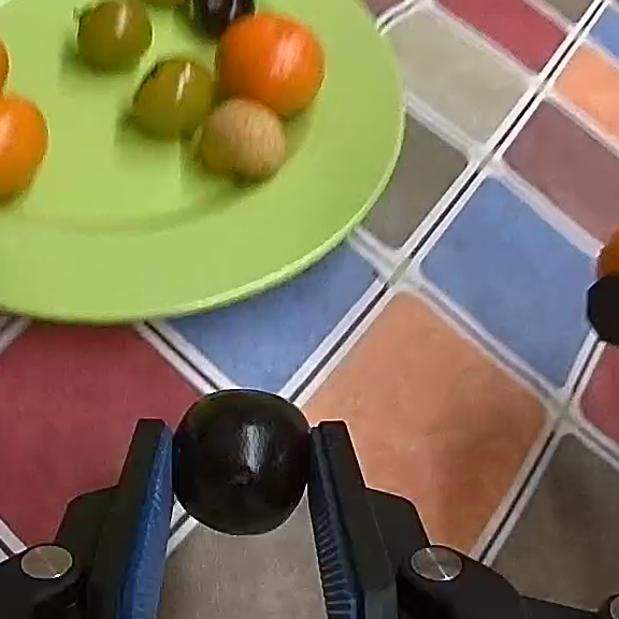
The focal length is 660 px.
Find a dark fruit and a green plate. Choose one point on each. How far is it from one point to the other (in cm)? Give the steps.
Dark fruit: at (244, 446), depth ≈ 11.1 cm
Green plate: at (118, 233), depth ≈ 20.2 cm
Offset across the image ≈ 5.7 cm
Depth offset = 20.2 − 11.1 = 9.1 cm
Straight-line distance = √(offset across the image² + depth offset²) = √(5.7² + 9.1²) = 10.7 cm
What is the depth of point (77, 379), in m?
0.187
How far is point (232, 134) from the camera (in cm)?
21.1
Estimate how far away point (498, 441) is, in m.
0.198
